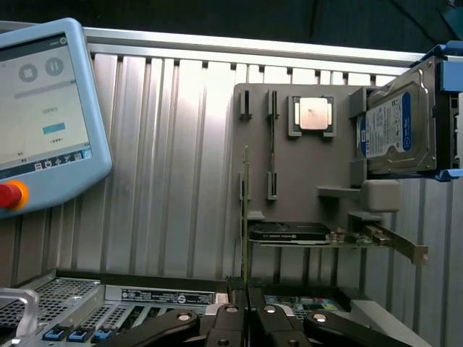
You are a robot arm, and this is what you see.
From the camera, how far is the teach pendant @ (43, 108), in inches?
Approx. 14.1 in

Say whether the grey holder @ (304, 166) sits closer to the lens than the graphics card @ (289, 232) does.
No

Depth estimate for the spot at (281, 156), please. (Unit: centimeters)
Approx. 38.5 cm

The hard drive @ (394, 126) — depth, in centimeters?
Approx. 29.6 cm

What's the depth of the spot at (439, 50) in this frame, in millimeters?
Approx. 243 mm

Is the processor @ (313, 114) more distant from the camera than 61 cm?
No

